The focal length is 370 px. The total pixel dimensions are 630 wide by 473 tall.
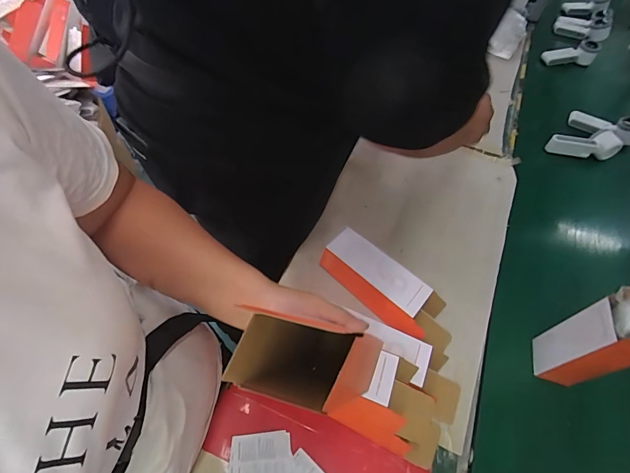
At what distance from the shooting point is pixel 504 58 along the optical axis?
107.7 cm

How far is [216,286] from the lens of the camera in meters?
0.356

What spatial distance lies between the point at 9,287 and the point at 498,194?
80.8 cm

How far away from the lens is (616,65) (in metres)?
1.287

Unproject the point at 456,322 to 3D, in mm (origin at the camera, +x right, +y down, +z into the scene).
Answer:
(244, 148, 638)

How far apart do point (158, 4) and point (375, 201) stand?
52.1 cm

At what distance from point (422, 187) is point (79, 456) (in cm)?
70.7

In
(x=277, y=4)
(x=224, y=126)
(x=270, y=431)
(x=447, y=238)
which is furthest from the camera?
(x=447, y=238)

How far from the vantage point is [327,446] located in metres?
0.497

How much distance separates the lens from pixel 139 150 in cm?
50.2

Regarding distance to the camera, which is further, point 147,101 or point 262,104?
point 147,101

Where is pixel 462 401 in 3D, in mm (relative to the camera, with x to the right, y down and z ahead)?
(225, 251, 563)

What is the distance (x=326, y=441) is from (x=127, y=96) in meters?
0.511

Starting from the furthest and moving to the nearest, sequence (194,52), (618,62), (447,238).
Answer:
1. (618,62)
2. (447,238)
3. (194,52)

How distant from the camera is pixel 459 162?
831 millimetres

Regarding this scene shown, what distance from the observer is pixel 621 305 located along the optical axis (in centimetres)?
46.3

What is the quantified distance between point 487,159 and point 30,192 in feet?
2.839

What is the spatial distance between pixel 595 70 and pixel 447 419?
1.460 m

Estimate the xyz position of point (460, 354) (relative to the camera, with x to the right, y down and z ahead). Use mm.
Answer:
(240, 193, 607)

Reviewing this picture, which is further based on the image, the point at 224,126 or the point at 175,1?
the point at 224,126

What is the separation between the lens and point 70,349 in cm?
19.1

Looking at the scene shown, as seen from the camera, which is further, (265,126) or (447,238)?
(447,238)

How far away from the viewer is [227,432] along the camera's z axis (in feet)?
1.606
